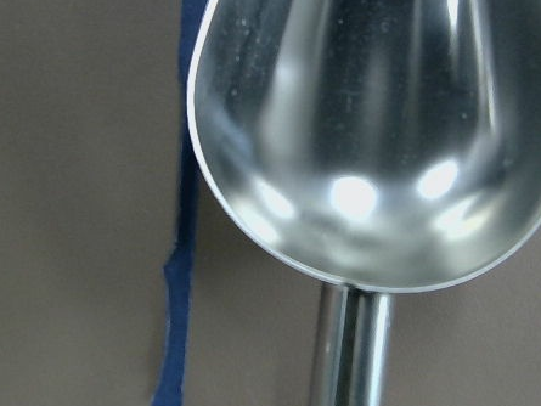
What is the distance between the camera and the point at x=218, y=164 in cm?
14.8 centimetres

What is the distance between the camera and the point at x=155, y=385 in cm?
18.6 centimetres

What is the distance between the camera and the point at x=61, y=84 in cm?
17.9 centimetres

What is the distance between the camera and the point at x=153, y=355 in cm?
18.6 centimetres

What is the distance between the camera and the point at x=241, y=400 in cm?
18.7 centimetres

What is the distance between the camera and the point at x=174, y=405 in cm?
18.7 centimetres

